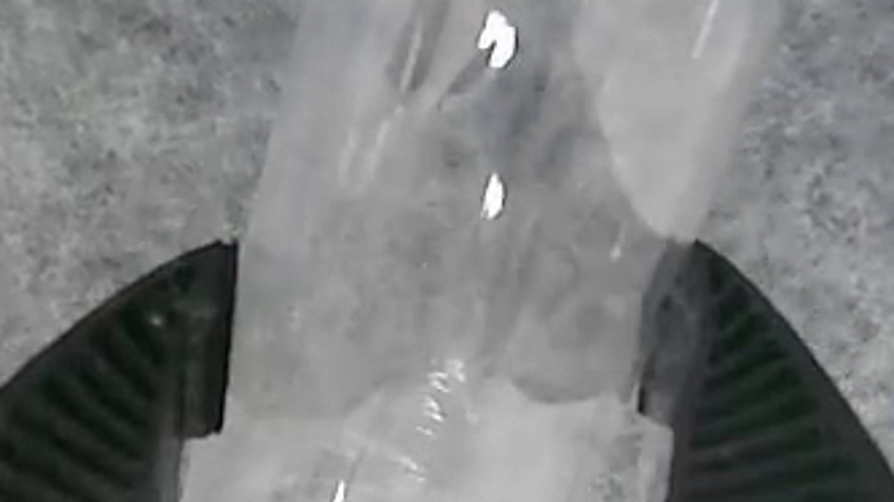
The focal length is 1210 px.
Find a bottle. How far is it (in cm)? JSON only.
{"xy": [543, 9], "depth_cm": 12.3}
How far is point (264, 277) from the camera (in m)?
0.134
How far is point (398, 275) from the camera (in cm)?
13.4
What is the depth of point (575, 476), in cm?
14.9
